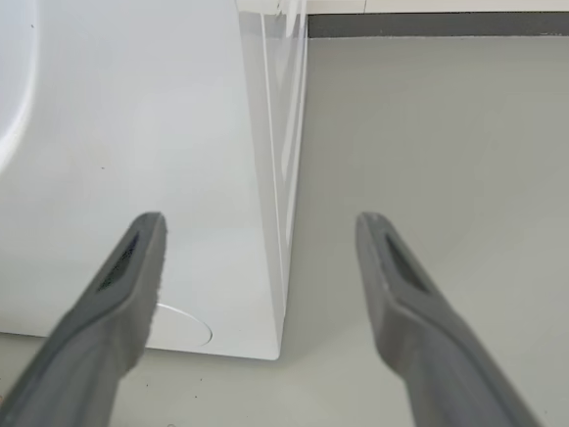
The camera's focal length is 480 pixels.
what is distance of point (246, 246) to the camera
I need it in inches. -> 12.1
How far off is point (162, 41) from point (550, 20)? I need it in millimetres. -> 783
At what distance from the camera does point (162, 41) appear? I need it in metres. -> 0.190
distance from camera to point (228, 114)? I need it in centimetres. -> 21.9
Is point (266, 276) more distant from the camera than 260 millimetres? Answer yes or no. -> Yes.
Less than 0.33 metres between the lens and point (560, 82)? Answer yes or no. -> No.
